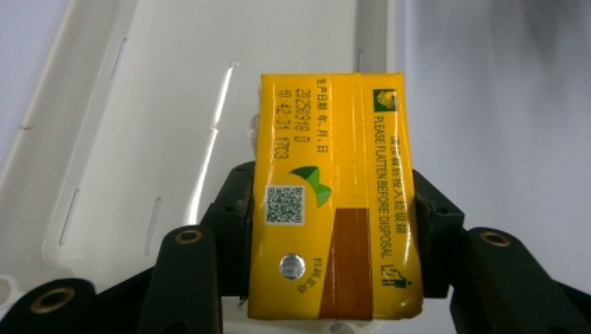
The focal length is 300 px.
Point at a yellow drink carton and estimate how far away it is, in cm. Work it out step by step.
Position in the image: (335, 202)
Edges: (254, 196), (413, 196)
Apparent size = 413 - 254 = 159 px
Physical size ≈ 4.2 cm
Depth = focal length * physical size / apparent size = 300 * 4.2 / 159 = 7.9 cm
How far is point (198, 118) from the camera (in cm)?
20.4
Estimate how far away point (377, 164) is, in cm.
8.2
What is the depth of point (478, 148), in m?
0.186
